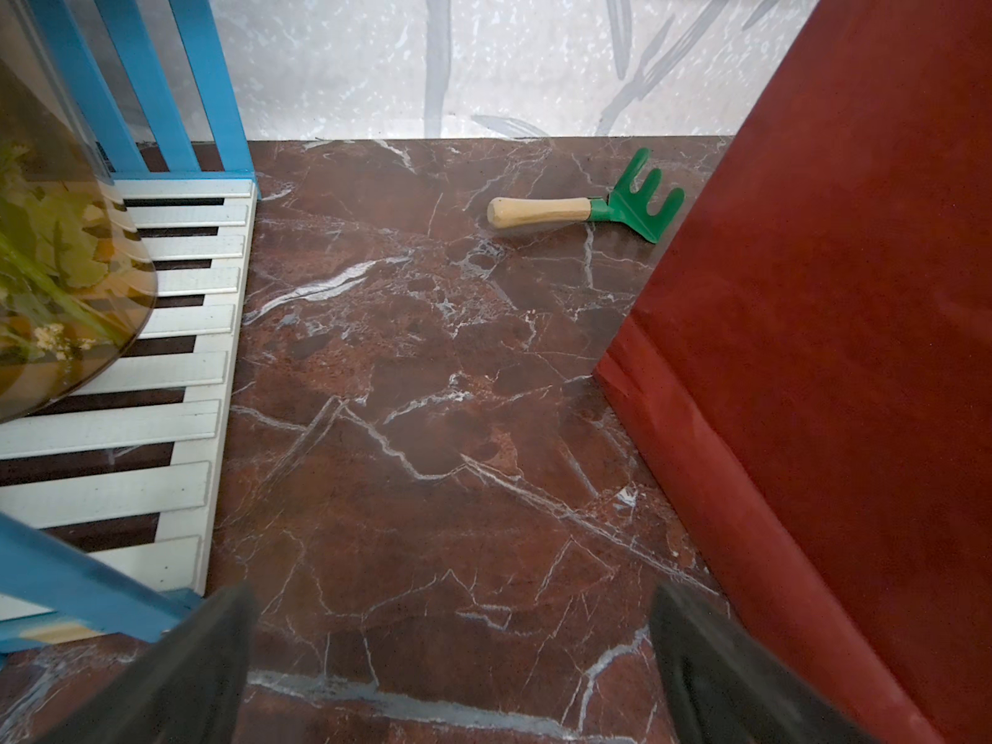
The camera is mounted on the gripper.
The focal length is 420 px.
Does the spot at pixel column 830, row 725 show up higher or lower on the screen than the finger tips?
lower

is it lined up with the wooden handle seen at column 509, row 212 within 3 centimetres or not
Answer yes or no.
no

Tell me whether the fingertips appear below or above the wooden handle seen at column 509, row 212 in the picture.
below

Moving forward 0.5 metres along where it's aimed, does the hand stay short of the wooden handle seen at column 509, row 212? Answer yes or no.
no

